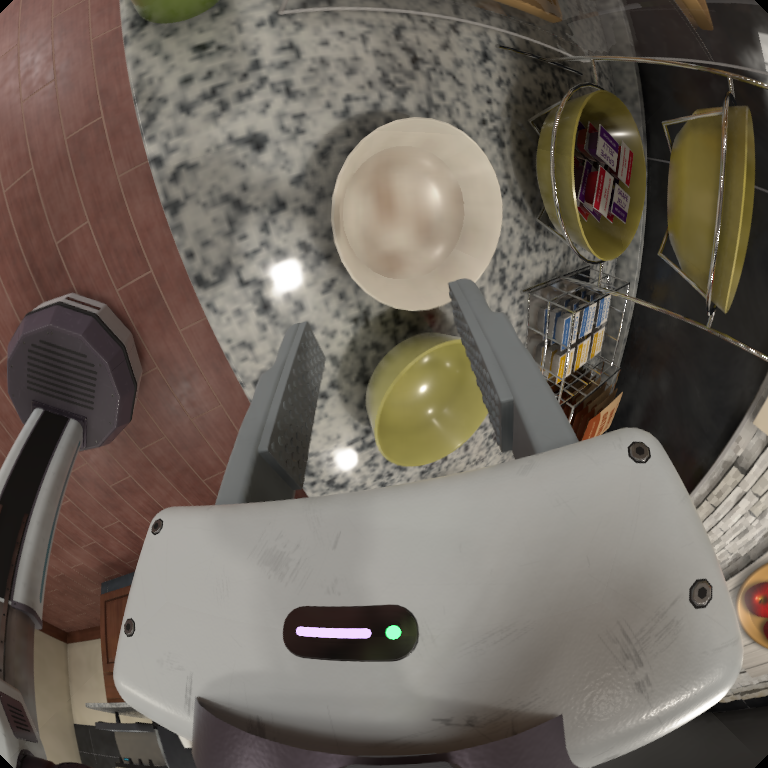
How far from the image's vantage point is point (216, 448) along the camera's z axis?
1297mm

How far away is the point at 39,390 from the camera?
1.939 ft

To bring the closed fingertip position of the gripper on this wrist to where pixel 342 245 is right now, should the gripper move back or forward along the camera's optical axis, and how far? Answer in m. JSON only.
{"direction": "forward", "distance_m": 0.060}

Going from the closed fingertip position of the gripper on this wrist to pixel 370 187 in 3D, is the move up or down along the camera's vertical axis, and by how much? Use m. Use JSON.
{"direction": "up", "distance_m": 0.124}

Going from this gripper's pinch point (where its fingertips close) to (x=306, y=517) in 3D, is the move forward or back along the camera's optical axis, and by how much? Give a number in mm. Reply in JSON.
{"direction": "back", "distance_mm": 94}

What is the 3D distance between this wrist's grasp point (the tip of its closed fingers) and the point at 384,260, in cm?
13.4

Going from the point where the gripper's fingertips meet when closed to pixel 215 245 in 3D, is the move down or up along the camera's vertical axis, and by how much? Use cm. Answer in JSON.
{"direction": "up", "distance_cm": 7.1}

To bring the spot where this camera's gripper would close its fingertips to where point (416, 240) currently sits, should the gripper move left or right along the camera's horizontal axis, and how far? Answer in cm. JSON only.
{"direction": "right", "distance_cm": 2.9}

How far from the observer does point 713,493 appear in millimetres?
376

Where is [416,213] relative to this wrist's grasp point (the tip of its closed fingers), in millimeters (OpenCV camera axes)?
(29, -115, 108)

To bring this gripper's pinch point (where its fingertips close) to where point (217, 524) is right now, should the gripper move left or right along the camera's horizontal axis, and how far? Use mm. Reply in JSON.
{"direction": "left", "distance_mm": 31}

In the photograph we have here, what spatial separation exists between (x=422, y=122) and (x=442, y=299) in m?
0.14

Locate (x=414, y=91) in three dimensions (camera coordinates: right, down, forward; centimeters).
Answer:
(2.6, -25.1, 19.4)

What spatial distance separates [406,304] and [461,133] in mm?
145

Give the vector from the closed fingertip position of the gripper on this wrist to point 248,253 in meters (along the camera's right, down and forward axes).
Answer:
(-0.102, -0.067, 0.073)

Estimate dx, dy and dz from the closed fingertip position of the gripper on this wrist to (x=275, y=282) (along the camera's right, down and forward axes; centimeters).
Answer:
(-8.5, -4.9, 9.5)

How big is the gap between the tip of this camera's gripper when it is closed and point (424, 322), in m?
0.19

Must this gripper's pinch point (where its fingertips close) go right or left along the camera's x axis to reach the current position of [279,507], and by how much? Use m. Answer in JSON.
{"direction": "left", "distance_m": 0.018}

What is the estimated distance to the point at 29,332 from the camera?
51.4 centimetres

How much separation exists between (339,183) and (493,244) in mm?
146
